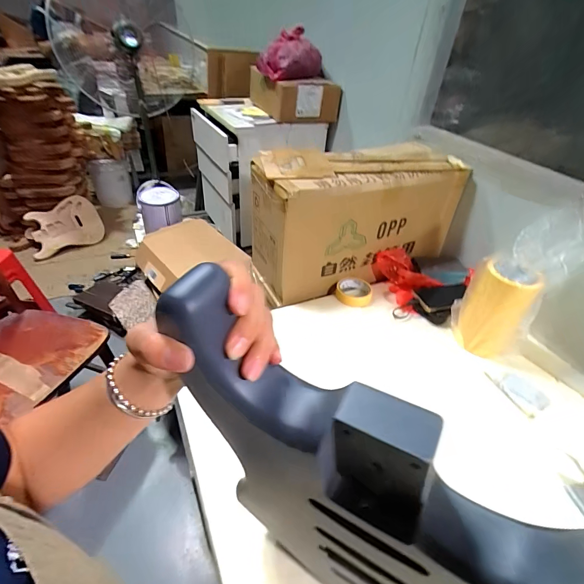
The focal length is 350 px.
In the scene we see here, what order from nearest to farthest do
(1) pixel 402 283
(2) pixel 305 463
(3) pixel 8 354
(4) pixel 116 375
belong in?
(2) pixel 305 463, (4) pixel 116 375, (1) pixel 402 283, (3) pixel 8 354

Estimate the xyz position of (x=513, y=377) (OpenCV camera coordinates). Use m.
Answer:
(0.442, 0.171, 0.701)

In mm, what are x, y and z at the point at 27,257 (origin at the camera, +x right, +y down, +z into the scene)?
(-1695, -222, 2255)

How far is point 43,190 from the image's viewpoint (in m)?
2.322

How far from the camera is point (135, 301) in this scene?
4.150ft

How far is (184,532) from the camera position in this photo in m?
1.101

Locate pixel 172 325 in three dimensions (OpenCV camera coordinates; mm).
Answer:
(-65, 18, 191)

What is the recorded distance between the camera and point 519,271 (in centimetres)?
66.5

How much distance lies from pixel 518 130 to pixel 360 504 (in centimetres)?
108.0

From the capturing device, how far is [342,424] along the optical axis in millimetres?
190

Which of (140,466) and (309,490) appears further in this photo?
(140,466)

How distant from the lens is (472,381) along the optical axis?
70.5cm

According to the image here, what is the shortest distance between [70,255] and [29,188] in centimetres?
50.3

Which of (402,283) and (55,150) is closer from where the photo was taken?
(402,283)

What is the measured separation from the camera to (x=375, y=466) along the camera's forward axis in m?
0.201

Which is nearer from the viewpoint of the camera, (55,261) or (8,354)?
(8,354)

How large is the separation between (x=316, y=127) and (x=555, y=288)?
0.969 m

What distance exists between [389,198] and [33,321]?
4.064 ft

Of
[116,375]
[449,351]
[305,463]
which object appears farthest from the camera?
[449,351]

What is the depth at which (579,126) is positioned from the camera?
0.874 metres

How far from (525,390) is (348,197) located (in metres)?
0.518

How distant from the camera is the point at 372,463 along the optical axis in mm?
201

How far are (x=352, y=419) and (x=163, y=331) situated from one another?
4.52 inches
